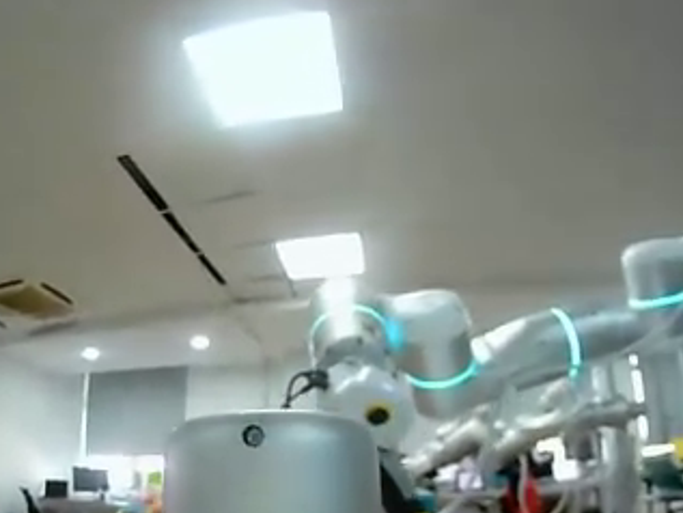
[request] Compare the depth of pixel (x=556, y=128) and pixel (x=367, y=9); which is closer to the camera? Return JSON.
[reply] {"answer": "pixel (x=367, y=9)"}
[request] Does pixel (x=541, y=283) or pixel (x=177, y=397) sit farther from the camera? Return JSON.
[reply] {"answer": "pixel (x=177, y=397)"}
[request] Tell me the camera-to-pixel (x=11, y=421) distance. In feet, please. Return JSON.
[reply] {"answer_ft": 12.8}
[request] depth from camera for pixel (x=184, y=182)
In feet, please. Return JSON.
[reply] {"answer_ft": 8.4}
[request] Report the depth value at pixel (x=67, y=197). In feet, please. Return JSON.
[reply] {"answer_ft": 8.0}
